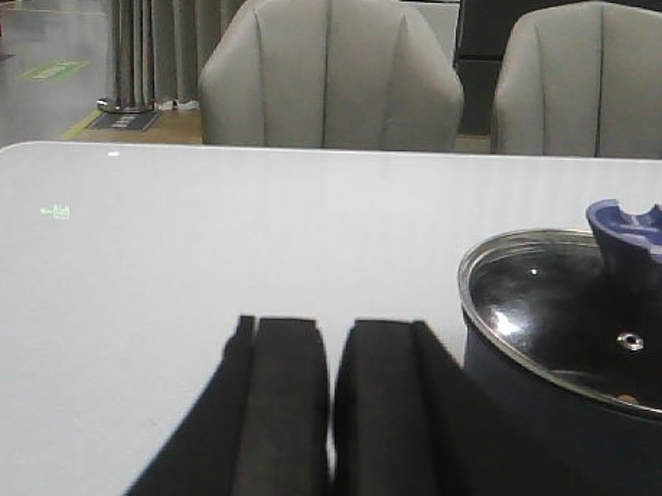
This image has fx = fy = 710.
Which is closer to the camera if you compare point (43, 144) and point (52, 280)? Point (52, 280) is nearer the lens.
Estimate the real-world distance between point (453, 186) and point (420, 59). They're about 20.9 inches apart.
Depth reading at point (453, 186)? It's roughly 31.5 inches from the lens.
Which is farther away in this picture, point (238, 384) or point (420, 59)? Point (420, 59) is deeper.
What distance is point (469, 280) from the camera at? Roughly 15.1 inches from the viewpoint.
What's the camera depth reading for point (456, 486)? The camera is 3.2 inches from point (456, 486).
